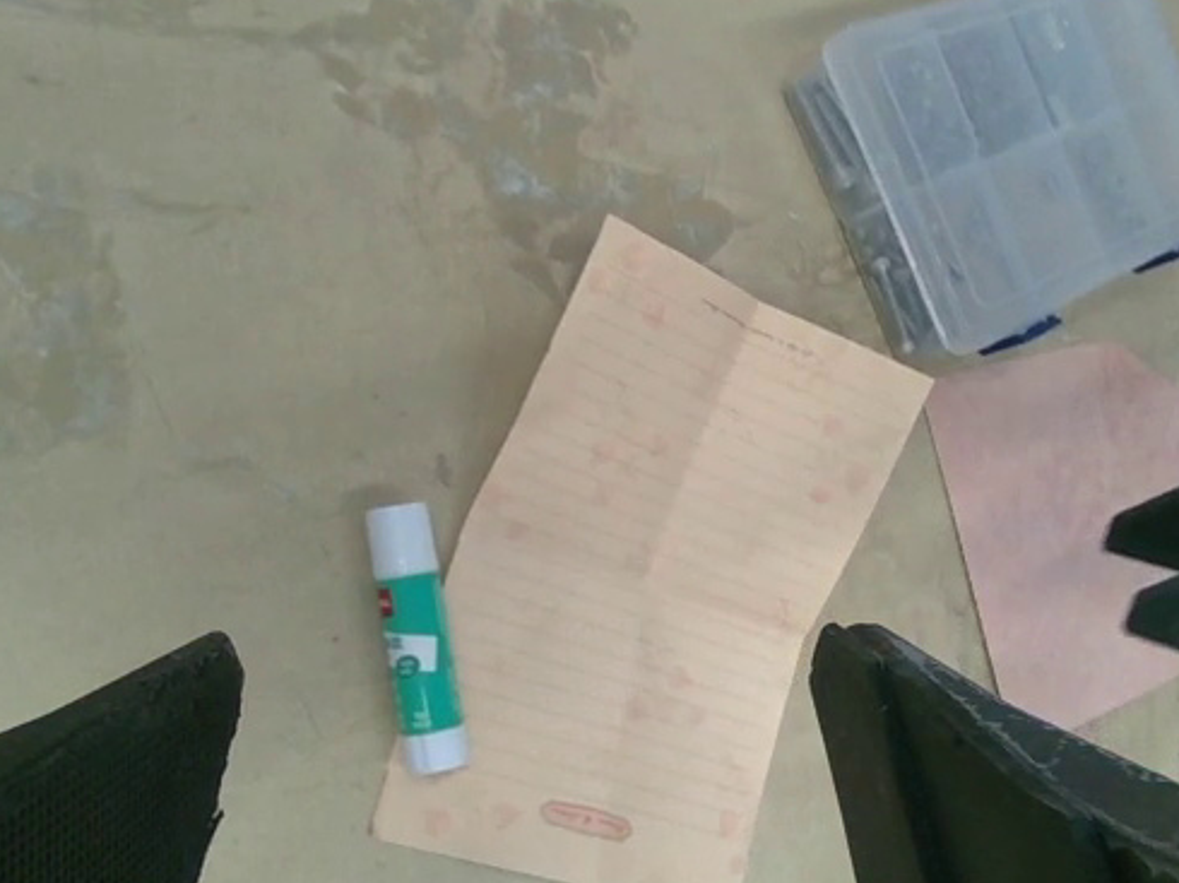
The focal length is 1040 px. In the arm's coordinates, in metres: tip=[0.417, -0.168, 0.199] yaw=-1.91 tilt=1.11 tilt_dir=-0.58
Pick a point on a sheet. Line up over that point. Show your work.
Sheet: at (672, 506)
Where the gripper would land: (308, 669)
Error right in the image: about 0.124 m
Error up in the image: about 0.058 m
Image right, in the arm's axes = (cos(yaw), sin(yaw)) = (cos(-1.91), sin(-1.91)) = (-0.333, -0.943)
Image up, in the arm's axes = (-sin(yaw), cos(yaw)) = (0.943, -0.333)
Move = error right * image right + error up * image up = 0.124 * (-0.333, -0.943) + 0.058 * (0.943, -0.333) = (0.013, -0.136) m
New position = tip + move = (0.417, -0.168) + (0.013, -0.136) = (0.430, -0.304) m
Length of the move = sqrt(0.013^2 + (-0.136)^2) = 0.137 m
Lined up to begin with (within 0.02 m)? 0.137 >= 0.02, so no
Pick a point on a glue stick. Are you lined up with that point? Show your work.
Glue stick: at (395, 525)
Where the gripper would land: (308, 669)
Error right in the image: about 0.020 m
Error up in the image: about 0.043 m
Image right, in the arm's axes = (cos(yaw), sin(yaw)) = (cos(-1.91), sin(-1.91)) = (-0.333, -0.943)
Image up, in the arm's axes = (-sin(yaw), cos(yaw)) = (0.943, -0.333)
Move = error right * image right + error up * image up = 0.020 * (-0.333, -0.943) + 0.043 * (0.943, -0.333) = (0.034, -0.033) m
New position = tip + move = (0.417, -0.168) + (0.034, -0.033) = (0.451, -0.201) m
Length of the move = sqrt(0.034^2 + (-0.033)^2) = 0.047 m
Lined up (within 0.02 m)? 0.047 >= 0.02, so no
